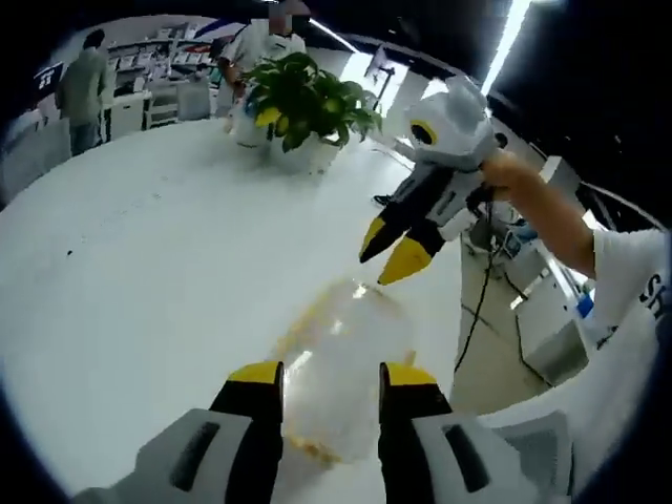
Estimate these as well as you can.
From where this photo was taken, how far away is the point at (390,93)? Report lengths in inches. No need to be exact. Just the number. 148
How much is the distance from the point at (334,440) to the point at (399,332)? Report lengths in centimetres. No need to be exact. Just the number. 19
